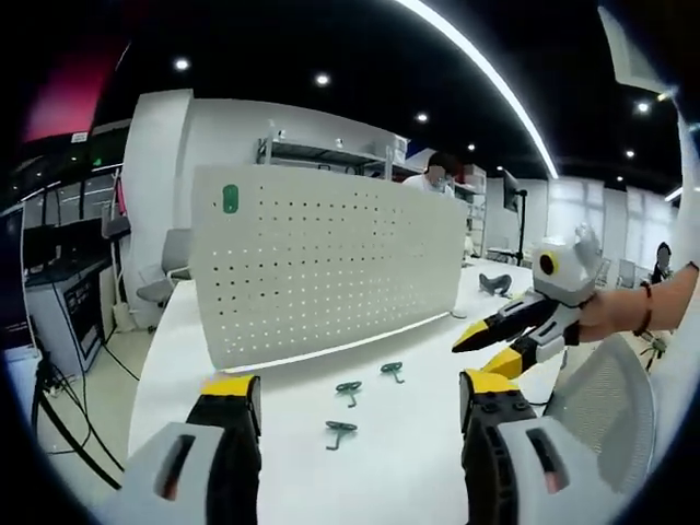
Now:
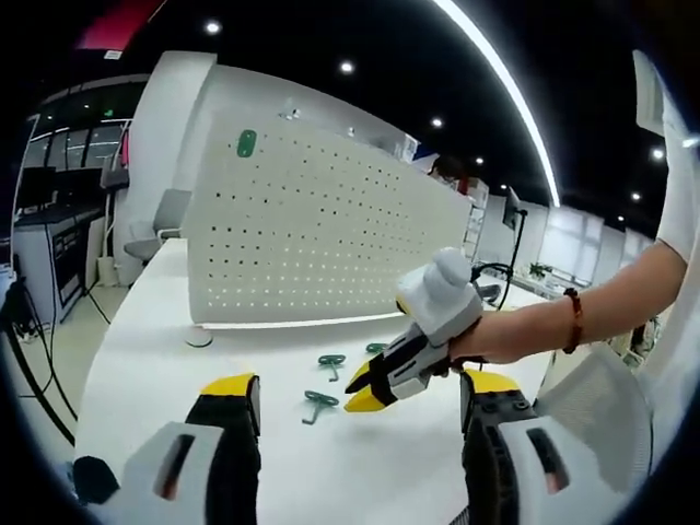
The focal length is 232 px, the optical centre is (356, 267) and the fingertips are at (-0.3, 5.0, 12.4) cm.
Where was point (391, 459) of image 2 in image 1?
[409, 475]
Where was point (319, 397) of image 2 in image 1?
[340, 425]
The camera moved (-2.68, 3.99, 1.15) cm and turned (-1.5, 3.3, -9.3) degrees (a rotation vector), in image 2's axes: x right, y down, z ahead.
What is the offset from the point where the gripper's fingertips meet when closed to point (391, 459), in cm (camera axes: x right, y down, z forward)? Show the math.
In image 1: (409, 475)
Lens distortion: too large to triangulate
Depth by eye ≈ 19.0 cm
Right of the camera ≈ 3.9 cm
Down from the camera ≈ 21.4 cm
From the fingertips = (right, down, depth) - fingertips = (3.9, 21.4, 19.0) - (-0.3, 5.0, 12.4) = (4.2, 16.4, 6.6) cm
Would closing now pinch that exact spot? no
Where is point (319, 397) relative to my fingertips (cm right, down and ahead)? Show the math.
In image 1: (340, 425)
Lens distortion: too large to triangulate
Depth by eye ≈ 25.5 cm
Right of the camera ≈ -4.5 cm
Down from the camera ≈ 16.2 cm
From the fingertips = (right, down, depth) - fingertips = (-4.5, 16.2, 25.5) - (-0.3, 5.0, 12.4) = (-4.2, 11.2, 13.1) cm
Would closing now pinch that exact spot? no
